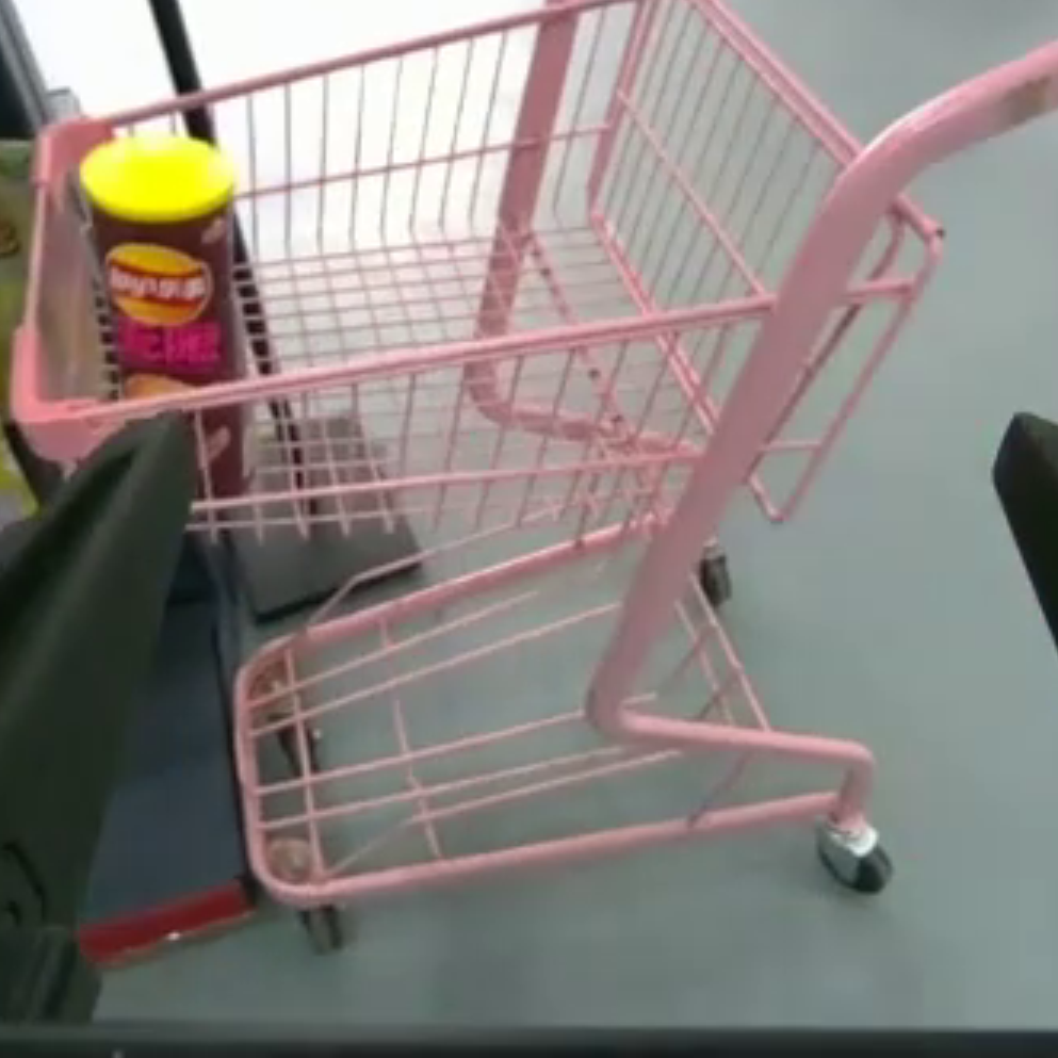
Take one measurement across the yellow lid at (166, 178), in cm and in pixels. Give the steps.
True span ≈ 6.8 cm
Endpoints: (81, 178), (231, 178)
Span in pixels = 231 − 81 = 150 px
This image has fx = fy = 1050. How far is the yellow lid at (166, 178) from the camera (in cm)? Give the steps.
Distance = focal length × true span / span in pixels = 1050 × 6.8 / 150 = 47.6 cm
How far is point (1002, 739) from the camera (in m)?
1.164
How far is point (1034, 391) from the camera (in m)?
1.516
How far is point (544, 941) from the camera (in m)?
1.031
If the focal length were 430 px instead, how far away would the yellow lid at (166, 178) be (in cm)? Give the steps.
Distance = focal length × true span / span in pixels = 430 × 6.8 / 150 = 19.5 cm
